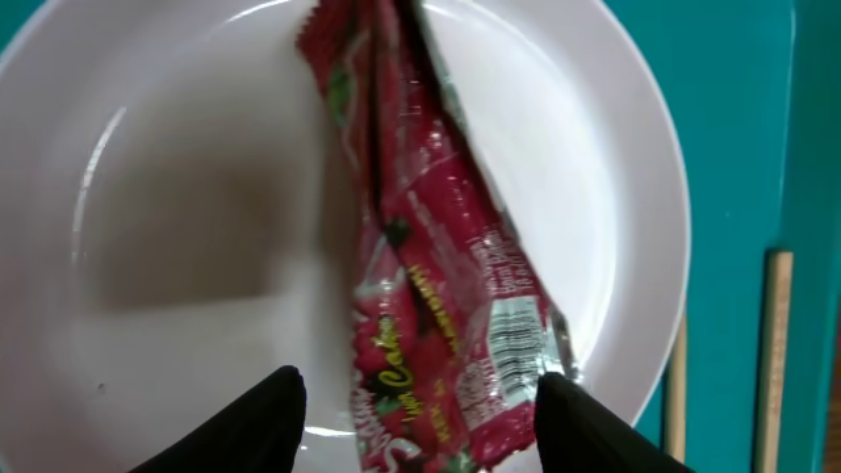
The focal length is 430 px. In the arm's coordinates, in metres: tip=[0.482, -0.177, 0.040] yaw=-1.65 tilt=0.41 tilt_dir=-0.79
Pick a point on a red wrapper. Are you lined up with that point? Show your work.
Red wrapper: at (454, 340)
Going straight down, the gripper lands at: (411, 378)
Error right in the picture ≈ 0.009 m
Error up in the picture ≈ 0.011 m
Picture right, in the arm's axes = (cos(yaw), sin(yaw)) = (cos(-1.65), sin(-1.65)) = (-0.079, -0.997)
Picture up, in the arm's axes = (-sin(yaw), cos(yaw)) = (0.997, -0.079)
Move = error right × picture right + error up × picture up = 0.009 × (-0.079, -0.997) + 0.011 × (0.997, -0.079) = (0.010, -0.010) m
Goal = tip + move = (0.482, -0.177) + (0.010, -0.010) = (0.492, -0.187) m
Length of the move = √(0.010² + (-0.010)²) = 0.014 m
Lined up (within 0.02 m)? 0.014 < 0.02, so yes
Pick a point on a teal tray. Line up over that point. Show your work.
Teal tray: at (740, 53)
Going straight down, the gripper lands at: (411, 378)
Error right in the picture ≈ 0.129 m
Error up in the picture ≈ 0.092 m
Picture right, in the arm's axes = (cos(yaw), sin(yaw)) = (cos(-1.65), sin(-1.65)) = (-0.079, -0.997)
Picture up, in the arm's axes = (-sin(yaw), cos(yaw)) = (0.997, -0.079)
Move = error right × picture right + error up × picture up = 0.129 × (-0.079, -0.997) + 0.092 × (0.997, -0.079) = (0.082, -0.136) m
Goal = tip + move = (0.482, -0.177) + (0.082, -0.136) = (0.564, -0.313) m
Length of the move = √(0.082² + (-0.136)²) = 0.159 m
Lined up already (within 0.02 m)? 0.159 ≥ 0.02, so no
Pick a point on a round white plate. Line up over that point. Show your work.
Round white plate: at (176, 196)
Going straight down, the gripper lands at: (411, 378)
Error right in the picture ≈ -0.053 m
Error up in the picture ≈ 0.042 m
Picture right, in the arm's axes = (cos(yaw), sin(yaw)) = (cos(-1.65), sin(-1.65)) = (-0.079, -0.997)
Picture up, in the arm's axes = (-sin(yaw), cos(yaw)) = (0.997, -0.079)
Move = error right × picture right + error up × picture up = -0.053 × (-0.079, -0.997) + 0.042 × (0.997, -0.079) = (0.046, 0.050) m
Goal = tip + move = (0.482, -0.177) + (0.046, 0.050) = (0.528, -0.127) m
Length of the move = √(0.046² + 0.050²) = 0.068 m
Lined up already (within 0.02 m)? 0.068 ≥ 0.02, so no
